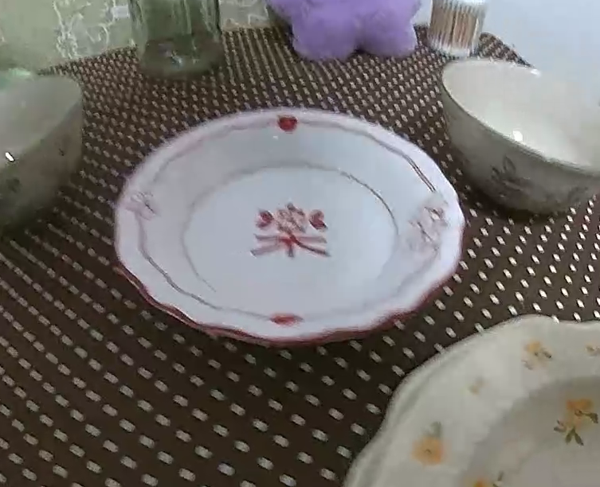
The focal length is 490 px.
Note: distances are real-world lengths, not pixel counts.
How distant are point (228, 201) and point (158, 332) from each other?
0.091 metres

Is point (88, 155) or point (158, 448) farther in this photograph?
point (88, 155)

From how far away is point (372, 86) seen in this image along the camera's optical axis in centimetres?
41.0

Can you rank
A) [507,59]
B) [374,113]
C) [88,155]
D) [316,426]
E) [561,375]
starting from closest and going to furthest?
1. [561,375]
2. [316,426]
3. [88,155]
4. [374,113]
5. [507,59]

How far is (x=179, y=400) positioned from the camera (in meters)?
0.202

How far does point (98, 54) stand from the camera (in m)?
0.482

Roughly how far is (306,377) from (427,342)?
0.203 feet

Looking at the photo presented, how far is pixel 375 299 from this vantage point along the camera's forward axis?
0.683 feet

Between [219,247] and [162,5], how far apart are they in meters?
0.230

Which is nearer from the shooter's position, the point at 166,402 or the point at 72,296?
the point at 166,402

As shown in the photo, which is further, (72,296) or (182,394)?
(72,296)

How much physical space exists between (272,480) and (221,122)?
0.213 meters

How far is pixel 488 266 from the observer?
0.865 ft

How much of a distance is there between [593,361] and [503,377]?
0.156 feet

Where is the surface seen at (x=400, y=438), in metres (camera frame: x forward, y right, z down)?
(0.149, 0.034, 0.063)

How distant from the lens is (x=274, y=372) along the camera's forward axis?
213 millimetres

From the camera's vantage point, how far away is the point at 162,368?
212 millimetres

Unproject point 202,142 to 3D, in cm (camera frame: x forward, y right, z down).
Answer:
(29.1, -5.7, -6.4)

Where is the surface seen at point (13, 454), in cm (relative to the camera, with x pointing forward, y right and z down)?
(17.9, -13.1, 8.7)

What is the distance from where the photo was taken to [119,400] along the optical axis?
0.655 ft

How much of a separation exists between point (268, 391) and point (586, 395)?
0.138 meters

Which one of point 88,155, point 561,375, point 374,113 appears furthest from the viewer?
point 374,113

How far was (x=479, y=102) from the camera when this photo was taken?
0.306m
